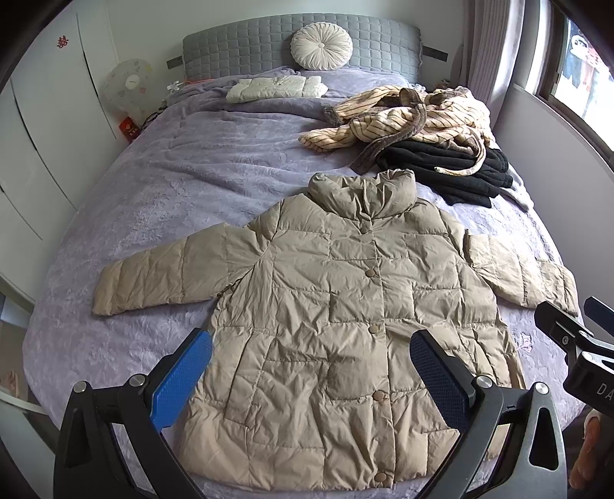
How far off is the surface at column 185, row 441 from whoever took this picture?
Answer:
0.220 metres
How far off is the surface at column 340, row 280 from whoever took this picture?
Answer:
0.333 metres
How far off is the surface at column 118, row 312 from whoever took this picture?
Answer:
0.364 metres
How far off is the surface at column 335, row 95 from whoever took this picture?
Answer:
0.910 metres
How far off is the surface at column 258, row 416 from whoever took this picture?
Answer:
0.239 metres
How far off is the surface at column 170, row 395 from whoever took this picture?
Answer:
0.068 metres
